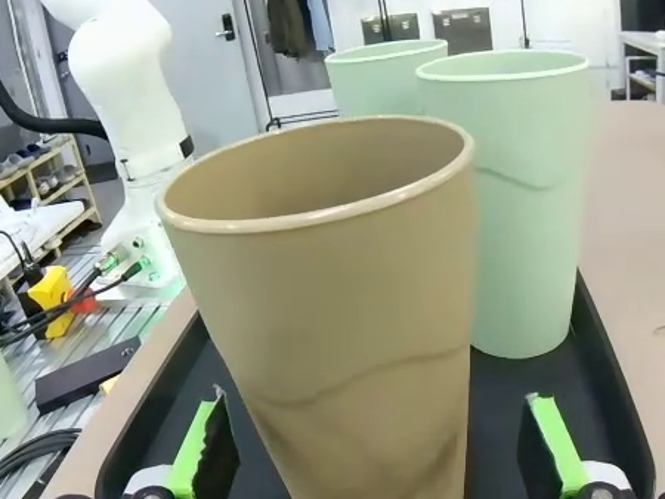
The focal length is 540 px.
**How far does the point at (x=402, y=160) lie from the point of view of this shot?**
approx. 16.9 centimetres

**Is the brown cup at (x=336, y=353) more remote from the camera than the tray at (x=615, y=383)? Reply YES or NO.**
NO

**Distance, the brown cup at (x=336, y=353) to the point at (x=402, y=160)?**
approx. 7.5 centimetres

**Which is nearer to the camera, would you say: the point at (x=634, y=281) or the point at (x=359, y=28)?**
the point at (x=634, y=281)

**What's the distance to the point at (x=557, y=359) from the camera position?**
approx. 27.4 centimetres

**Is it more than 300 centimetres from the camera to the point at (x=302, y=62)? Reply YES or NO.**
YES

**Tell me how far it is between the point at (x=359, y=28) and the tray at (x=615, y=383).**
approx. 386.9 centimetres

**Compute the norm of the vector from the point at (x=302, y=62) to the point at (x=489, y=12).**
approx. 146.0 centimetres

